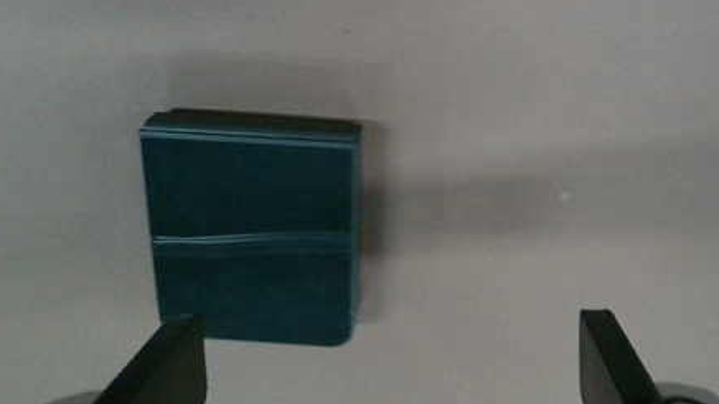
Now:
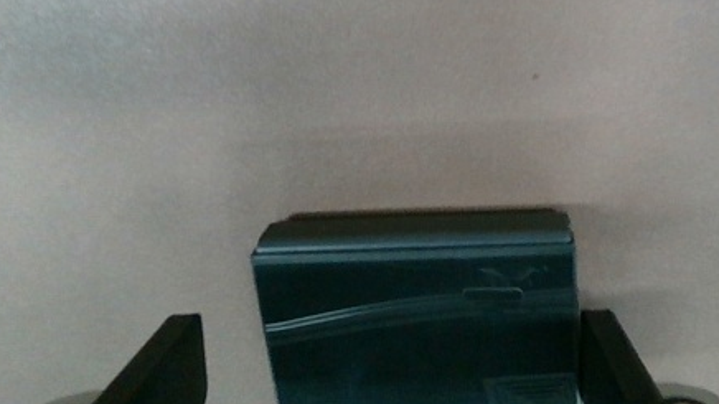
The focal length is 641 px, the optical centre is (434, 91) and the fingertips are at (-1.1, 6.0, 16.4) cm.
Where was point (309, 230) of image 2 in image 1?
[183, 118]
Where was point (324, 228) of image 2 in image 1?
[194, 118]
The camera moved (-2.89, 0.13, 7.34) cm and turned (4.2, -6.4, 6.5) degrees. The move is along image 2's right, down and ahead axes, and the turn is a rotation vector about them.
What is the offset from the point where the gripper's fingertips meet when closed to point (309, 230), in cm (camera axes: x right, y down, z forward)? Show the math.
Same point in image 1: (183, 118)
Lens distortion: small
Corrected for the turn = (183, 118) rotated by (-4.2, 6.4, -6.5) degrees = (268, 187)
Shift in y = 187 - 230 = -43 px
Pixels from centre = 187 - 91 = 96 px
Depth = (focal length * move down - pixels from centre * move ahead) / shift = (641 * 0.13 - 96 * 7.34) / (-43) = (83.33 - 704.64) / (-43) = -621.31 / (-43) = 14.4 cm
Right of the camera = (x - centre x) * depth / focal length = (309 - 434) * 14.4 / 641 = -2.8 cm
Down from the camera = (y - centre y) * depth / focal length = (230 - 91) * 14.4 / 641 = 3.1 cm
Offset = (right, down, depth) - fingertips = (-2.8, 3.1, 14.4) - (-1.1, 6.0, 16.4) = (-1.7, -2.9, -2.0) cm
Between the fingers? no
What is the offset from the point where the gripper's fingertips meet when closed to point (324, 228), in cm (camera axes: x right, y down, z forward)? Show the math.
Same point in image 1: (194, 118)
Lens distortion: small
Corrected for the turn = (194, 118) rotated by (-4.2, 6.4, -6.5) degrees = (278, 186)
Shift in x = 278 - 324 = -46 px
Pixels from centre = 278 - 434 = -156 px
Depth = (focal length * move right - pixels from centre * move ahead) / shift = (641 * (-2.89) - (-156) * 7.34) / (-46) = (-1852.49 - (-1145.04)) / (-46) = -707.45 / (-46) = 15.4 cm
Right of the camera = (x - centre x) * depth / focal length = (324 - 434) * 15.4 / 641 = -2.6 cm
Down from the camera = (y - centre y) * depth / focal length = (228 - 91) * 15.4 / 641 = 3.3 cm
Offset = (right, down, depth) - fingertips = (-2.6, 3.3, 15.4) - (-1.1, 6.0, 16.4) = (-1.5, -2.7, -1.0) cm
Between the fingers? no
